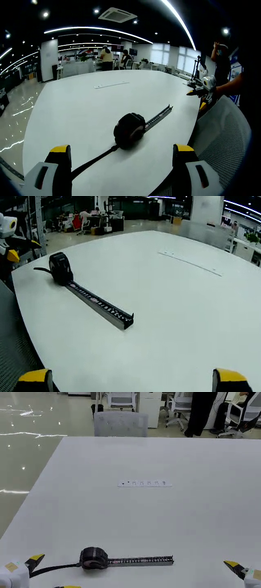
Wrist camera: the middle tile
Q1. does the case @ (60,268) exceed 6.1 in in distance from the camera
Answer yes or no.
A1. yes

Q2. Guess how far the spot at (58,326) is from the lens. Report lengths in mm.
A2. 245 mm

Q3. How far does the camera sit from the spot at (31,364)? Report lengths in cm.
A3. 17.3 cm

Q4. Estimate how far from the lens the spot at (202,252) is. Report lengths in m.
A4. 0.723 m

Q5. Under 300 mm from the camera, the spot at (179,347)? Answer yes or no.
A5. yes

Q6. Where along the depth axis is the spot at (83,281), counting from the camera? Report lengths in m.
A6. 0.391 m

